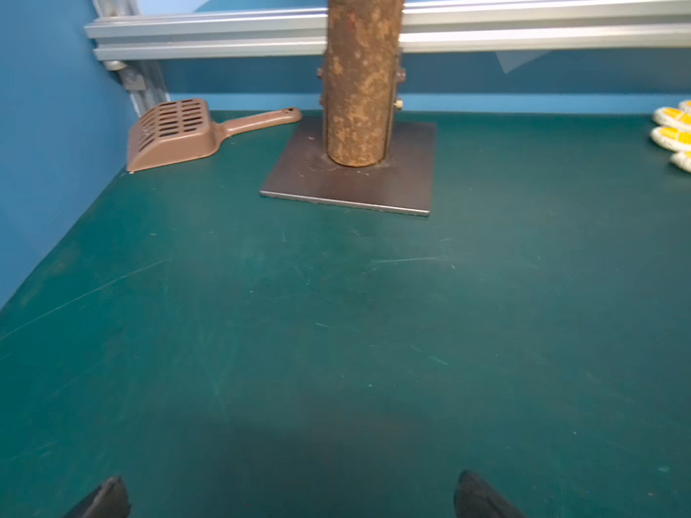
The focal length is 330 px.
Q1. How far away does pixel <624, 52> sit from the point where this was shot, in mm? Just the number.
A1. 369

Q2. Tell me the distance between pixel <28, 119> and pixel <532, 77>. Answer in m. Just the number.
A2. 0.495

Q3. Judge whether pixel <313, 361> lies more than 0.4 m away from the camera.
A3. No.

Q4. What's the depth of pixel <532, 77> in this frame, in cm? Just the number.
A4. 38.6

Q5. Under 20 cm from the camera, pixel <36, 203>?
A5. No.

